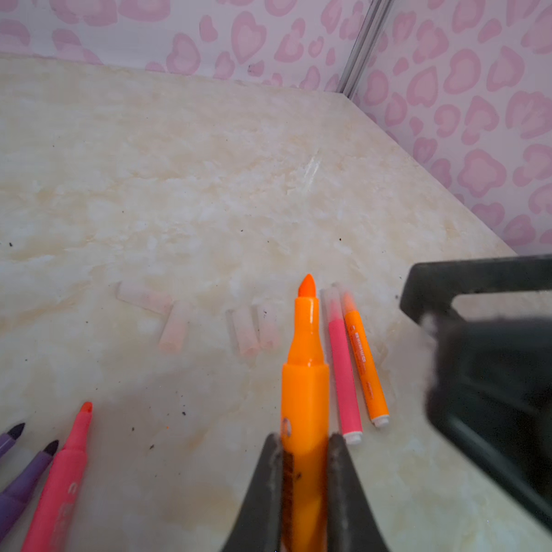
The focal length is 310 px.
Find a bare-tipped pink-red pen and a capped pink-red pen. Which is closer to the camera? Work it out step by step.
Bare-tipped pink-red pen: pixel (64, 477), depth ≈ 15.6 cm
Capped pink-red pen: pixel (343, 377), depth ≈ 25.8 cm
Comparison: 15.6 < 25.8
Closer to the camera: bare-tipped pink-red pen
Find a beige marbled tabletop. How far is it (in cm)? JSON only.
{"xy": [159, 167], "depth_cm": 34.4}
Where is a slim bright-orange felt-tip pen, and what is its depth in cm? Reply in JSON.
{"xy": [305, 382], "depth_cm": 9.0}
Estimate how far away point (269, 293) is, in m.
0.29
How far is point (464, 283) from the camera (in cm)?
9.4
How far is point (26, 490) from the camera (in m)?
0.15
